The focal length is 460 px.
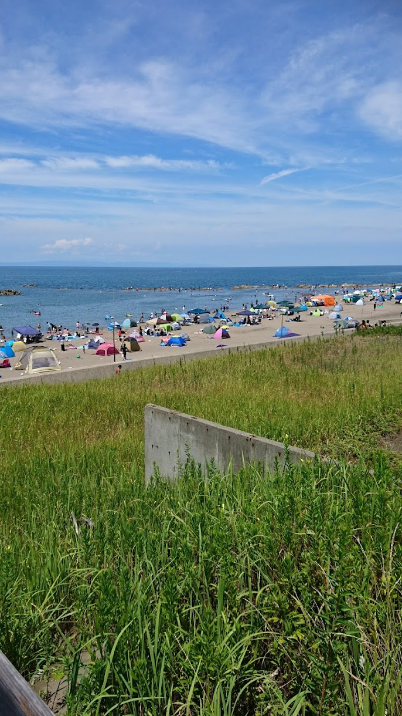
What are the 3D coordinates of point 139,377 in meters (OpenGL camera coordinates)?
(-1.86, -0.59, -13.81)

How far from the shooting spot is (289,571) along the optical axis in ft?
8.98

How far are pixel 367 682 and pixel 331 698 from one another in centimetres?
24

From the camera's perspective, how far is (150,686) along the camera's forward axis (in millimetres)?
2214

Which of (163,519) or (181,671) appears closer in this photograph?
(181,671)

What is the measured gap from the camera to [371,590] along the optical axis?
2750mm

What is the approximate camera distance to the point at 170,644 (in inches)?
94.8

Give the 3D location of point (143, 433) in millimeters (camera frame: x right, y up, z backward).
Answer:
(-1156, -1514, -9120)

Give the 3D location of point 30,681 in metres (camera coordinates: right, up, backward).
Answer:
(-0.97, -1.84, -2.58)

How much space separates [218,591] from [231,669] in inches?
20.3

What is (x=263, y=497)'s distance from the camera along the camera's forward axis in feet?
12.5

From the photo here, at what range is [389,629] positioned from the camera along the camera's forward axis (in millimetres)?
2219

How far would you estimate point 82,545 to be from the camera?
322cm

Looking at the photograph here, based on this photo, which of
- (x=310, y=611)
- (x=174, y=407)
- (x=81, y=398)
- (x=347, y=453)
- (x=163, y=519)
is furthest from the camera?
(x=81, y=398)

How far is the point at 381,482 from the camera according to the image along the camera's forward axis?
3.67 metres

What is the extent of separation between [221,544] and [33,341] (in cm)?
4172

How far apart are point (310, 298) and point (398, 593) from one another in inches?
2899

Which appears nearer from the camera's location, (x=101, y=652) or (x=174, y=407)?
(x=101, y=652)

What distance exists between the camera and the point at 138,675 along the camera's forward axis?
2.23 m

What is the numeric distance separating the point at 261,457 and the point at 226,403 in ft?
11.6

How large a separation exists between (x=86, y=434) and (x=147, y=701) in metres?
7.13

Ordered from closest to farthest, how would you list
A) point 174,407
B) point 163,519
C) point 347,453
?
1. point 163,519
2. point 347,453
3. point 174,407

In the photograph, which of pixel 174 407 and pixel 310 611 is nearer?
pixel 310 611
